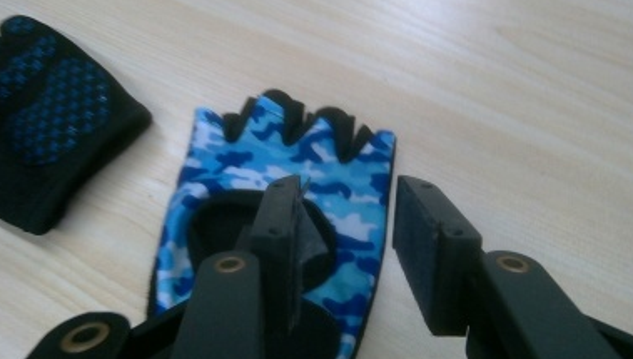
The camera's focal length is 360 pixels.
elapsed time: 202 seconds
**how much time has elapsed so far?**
202 seconds have elapsed.

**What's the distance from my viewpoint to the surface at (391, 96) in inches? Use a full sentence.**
In camera coordinates, the surface at (391, 96) has a depth of 7.2 inches.

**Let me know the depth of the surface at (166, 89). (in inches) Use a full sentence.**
From the look of it, the surface at (166, 89) is 7.2 inches from the camera.

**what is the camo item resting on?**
it's lying on a light wood-grain surface.

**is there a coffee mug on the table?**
no, there's no coffee mug in view.

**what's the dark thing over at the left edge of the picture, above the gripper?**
a black glove with blue patterning

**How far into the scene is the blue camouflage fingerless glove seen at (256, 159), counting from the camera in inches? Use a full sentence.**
The distance between the lens and the blue camouflage fingerless glove seen at (256, 159) is 6.2 inches.

